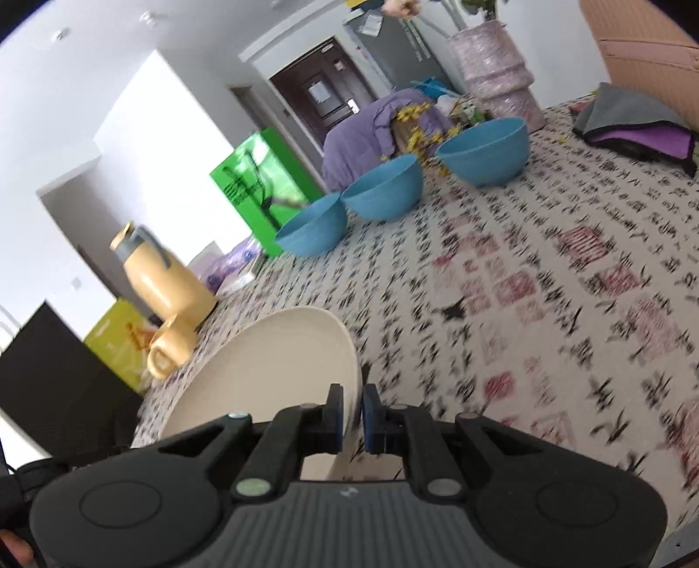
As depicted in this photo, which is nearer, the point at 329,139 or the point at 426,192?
the point at 426,192

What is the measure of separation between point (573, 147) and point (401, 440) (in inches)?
20.28

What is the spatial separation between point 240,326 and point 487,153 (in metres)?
0.484

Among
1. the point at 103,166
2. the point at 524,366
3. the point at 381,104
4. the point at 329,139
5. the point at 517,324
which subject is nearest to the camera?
the point at 524,366

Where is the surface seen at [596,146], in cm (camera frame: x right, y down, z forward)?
(34.8, -23.9, 31.2)

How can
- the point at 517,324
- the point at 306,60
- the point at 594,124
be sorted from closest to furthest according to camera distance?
the point at 517,324 < the point at 594,124 < the point at 306,60

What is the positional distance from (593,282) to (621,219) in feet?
0.311

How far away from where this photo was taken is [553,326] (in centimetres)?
20.1

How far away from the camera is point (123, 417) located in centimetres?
52.4

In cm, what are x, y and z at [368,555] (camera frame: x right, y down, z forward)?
(0.3, 3.6, 4.0)

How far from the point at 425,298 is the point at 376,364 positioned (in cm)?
8.5

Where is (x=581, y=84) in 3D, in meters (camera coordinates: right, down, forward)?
(0.685, -0.686, 0.590)

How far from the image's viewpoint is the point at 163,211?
296.4 cm

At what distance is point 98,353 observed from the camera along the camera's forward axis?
57.2cm

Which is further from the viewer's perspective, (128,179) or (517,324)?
(128,179)

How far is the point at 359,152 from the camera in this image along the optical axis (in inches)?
46.62

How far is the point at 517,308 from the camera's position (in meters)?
0.234

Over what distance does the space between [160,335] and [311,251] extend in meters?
0.398

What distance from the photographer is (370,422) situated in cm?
10.1

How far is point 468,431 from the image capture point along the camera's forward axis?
79mm

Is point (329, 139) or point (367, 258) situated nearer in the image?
point (367, 258)

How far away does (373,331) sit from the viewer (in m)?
0.325

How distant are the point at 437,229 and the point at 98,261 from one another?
15.655 ft
